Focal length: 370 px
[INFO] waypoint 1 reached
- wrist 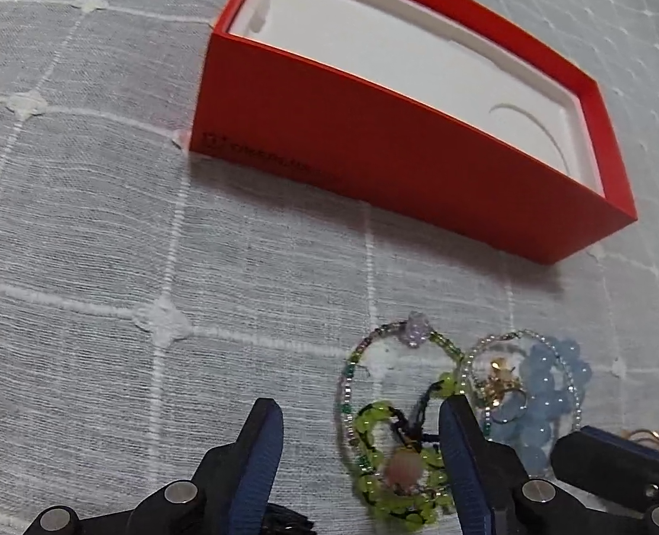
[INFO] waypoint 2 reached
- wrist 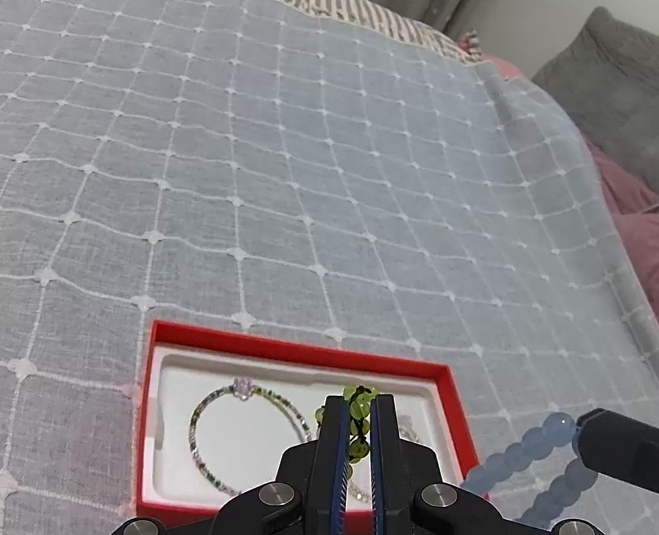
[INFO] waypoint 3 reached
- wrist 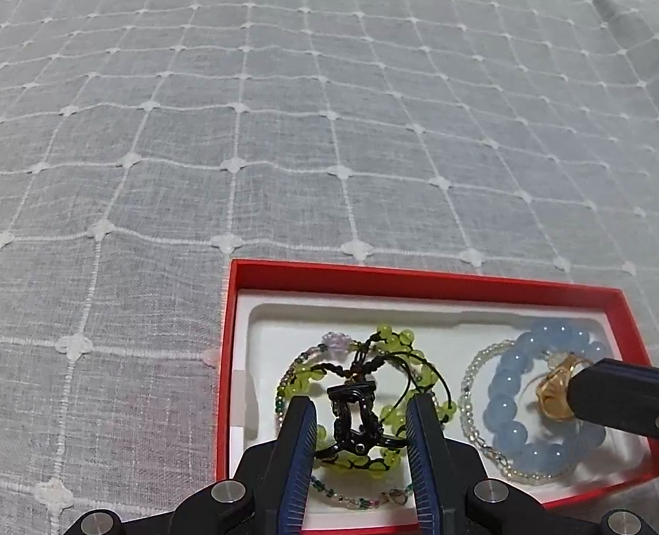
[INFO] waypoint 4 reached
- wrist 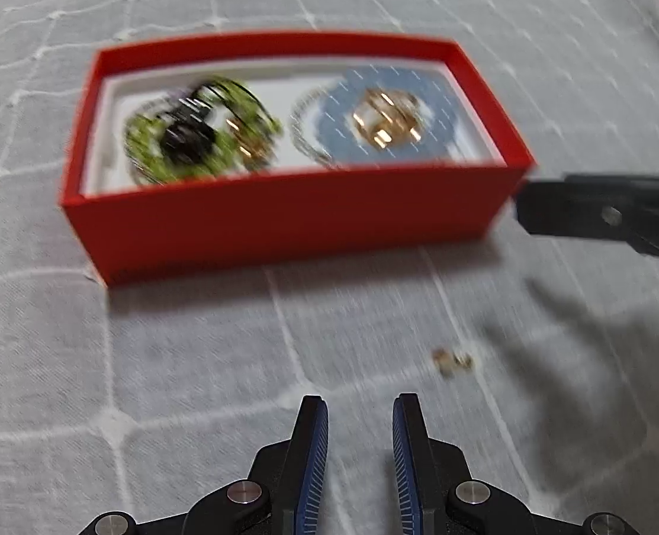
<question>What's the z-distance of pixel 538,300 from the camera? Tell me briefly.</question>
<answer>The camera is 140 mm from pixel 538,300.</answer>
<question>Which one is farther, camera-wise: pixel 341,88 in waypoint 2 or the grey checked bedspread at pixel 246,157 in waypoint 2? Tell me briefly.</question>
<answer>That would be pixel 341,88 in waypoint 2.</answer>
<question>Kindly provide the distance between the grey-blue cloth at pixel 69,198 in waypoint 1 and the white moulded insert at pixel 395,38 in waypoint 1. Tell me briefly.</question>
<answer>Around 107 mm, point to point.</answer>
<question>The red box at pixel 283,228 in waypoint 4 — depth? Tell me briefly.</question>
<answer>126 mm, roughly.</answer>
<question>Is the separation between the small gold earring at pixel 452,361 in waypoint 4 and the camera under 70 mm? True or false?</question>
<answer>false</answer>
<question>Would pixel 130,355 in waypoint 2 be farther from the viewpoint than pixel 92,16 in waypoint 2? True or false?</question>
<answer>false</answer>
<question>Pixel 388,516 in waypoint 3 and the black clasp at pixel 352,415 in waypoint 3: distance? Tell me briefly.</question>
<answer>~30 mm</answer>
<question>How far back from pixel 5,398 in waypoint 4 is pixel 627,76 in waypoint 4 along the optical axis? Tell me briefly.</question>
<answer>Roughly 174 mm.</answer>
